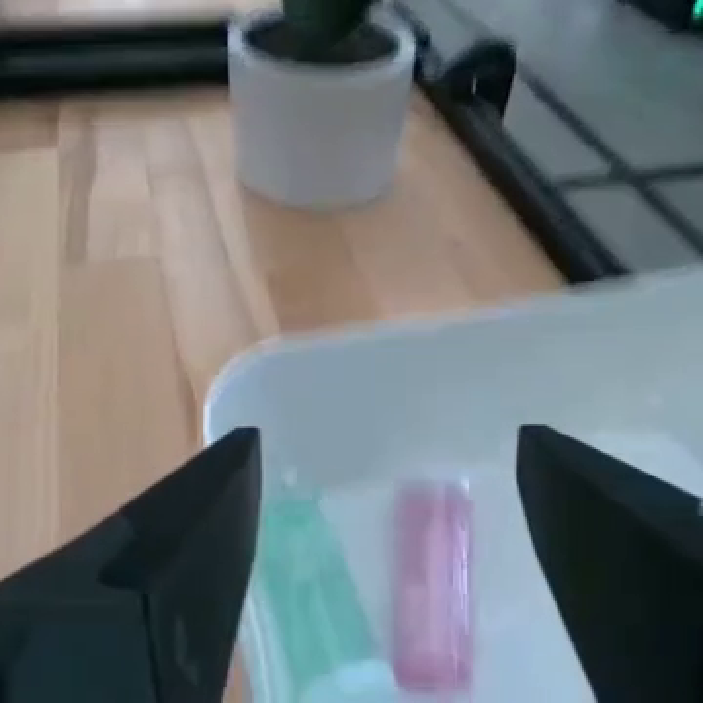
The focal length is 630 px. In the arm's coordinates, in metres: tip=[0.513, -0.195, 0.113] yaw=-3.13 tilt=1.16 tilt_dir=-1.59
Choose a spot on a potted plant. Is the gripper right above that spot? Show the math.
Potted plant: at (319, 57)
Where the gripper would land: (353, 671)
Offset right in the image ≈ -0.020 m
Offset up in the image ≈ 0.258 m
Image right, in the arm's axes = (cos(yaw), sin(yaw)) = (cos(-3.13), sin(-3.13)) = (-1.000, -0.012)
Image up, in the arm's axes = (-sin(yaw), cos(yaw)) = (0.012, -1.000)
Move = offset right × image right + offset up × image up = -0.020 × (-1.000, -0.012) + 0.258 × (0.012, -1.000) = (0.023, -0.258) m
Goal = tip + move = (0.513, -0.195) + (0.023, -0.258) = (0.536, -0.453) m
Distance to move = √(0.023² + (-0.258)²) = 0.259 m
Lined up (within 0.02 m)? 0.259 ≥ 0.02, so no
